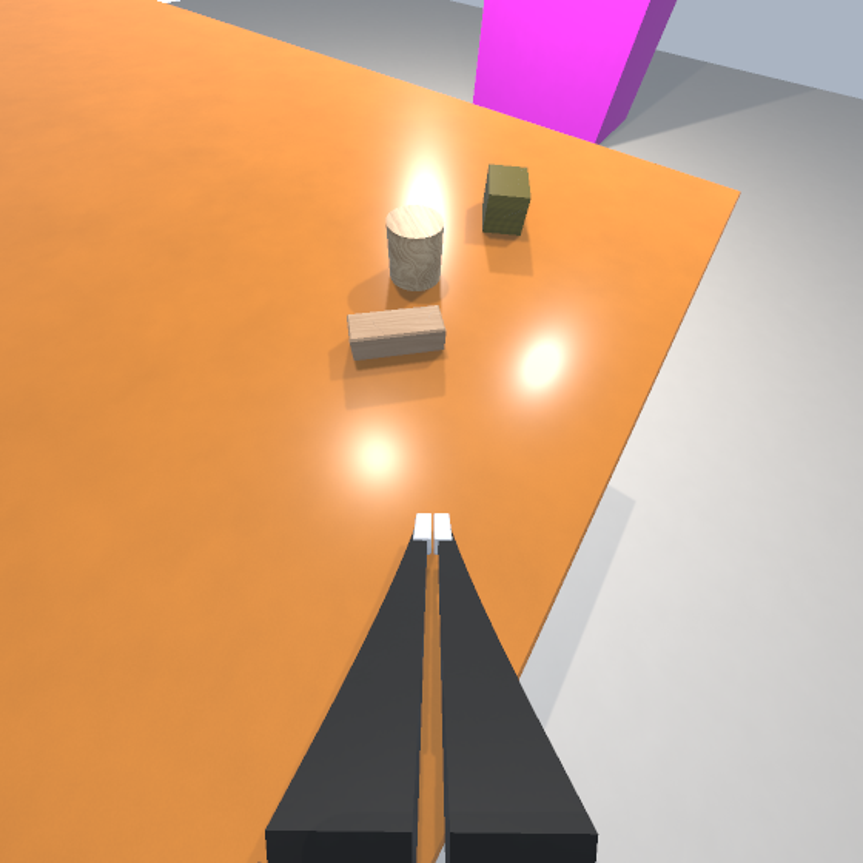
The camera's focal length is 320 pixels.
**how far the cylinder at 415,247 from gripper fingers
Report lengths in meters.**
It measures 0.179 m.

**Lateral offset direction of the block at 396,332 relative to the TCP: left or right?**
Hmm, left.

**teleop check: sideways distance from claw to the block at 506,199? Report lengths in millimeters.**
Roughly 60 mm to the right.

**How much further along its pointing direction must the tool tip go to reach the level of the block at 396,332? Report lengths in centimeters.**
5.8 cm.

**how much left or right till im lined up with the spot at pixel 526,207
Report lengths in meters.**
Should be 0.078 m to the right.

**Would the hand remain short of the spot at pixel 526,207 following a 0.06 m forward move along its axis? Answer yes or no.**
yes

